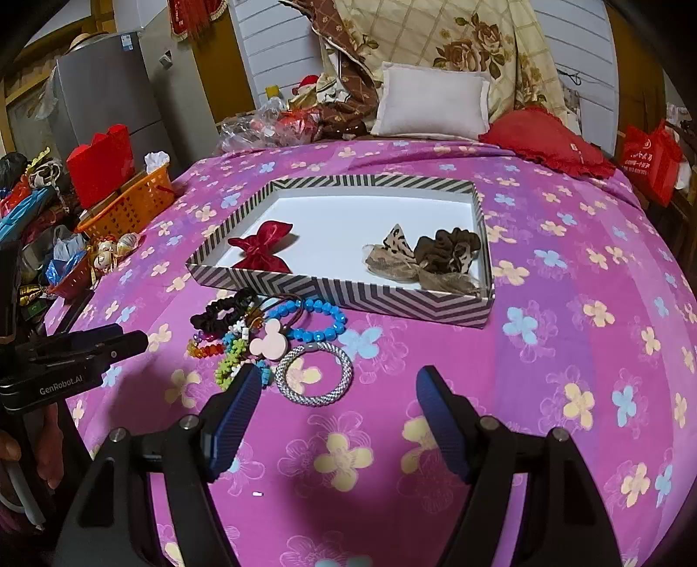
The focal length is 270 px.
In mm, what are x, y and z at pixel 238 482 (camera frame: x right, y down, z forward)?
(-69, 129, 146)

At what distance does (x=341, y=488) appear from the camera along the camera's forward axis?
0.137 metres

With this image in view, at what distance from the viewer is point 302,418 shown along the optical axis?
0.177 m

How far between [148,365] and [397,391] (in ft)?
0.839

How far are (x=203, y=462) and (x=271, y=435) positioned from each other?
0.120 m

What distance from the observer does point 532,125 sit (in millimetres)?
461

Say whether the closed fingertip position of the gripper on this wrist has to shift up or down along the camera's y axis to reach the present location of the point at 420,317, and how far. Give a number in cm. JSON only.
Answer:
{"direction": "up", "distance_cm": 2.1}

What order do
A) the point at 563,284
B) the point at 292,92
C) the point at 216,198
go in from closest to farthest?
the point at 563,284, the point at 216,198, the point at 292,92

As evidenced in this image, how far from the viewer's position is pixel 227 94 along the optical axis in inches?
41.54

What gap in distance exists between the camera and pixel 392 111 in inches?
29.40

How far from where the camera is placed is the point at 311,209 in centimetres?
38.5

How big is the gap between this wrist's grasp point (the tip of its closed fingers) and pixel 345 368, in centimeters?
6.3

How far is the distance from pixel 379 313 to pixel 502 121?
0.788m

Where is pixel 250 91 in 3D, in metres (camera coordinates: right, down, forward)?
(-0.446, -1.070, 1.023)

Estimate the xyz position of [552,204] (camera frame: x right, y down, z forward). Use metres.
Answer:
(0.357, -0.155, 0.312)

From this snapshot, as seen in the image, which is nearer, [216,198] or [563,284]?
[563,284]

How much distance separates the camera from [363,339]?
0.216 meters

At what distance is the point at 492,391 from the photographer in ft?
0.526

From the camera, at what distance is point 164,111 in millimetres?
1222

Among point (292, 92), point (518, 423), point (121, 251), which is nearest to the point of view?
point (518, 423)

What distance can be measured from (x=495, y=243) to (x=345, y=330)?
0.206 metres

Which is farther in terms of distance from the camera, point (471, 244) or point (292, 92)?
point (292, 92)

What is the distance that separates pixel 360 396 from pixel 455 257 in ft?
0.458

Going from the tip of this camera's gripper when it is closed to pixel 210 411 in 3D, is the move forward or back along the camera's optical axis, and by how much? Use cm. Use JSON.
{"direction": "back", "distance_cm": 5.1}

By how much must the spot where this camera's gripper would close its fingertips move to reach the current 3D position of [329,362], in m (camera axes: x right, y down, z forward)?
(-0.006, 0.014, 0.077)

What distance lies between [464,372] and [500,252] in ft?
0.527

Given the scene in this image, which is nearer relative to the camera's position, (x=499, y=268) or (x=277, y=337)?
(x=277, y=337)
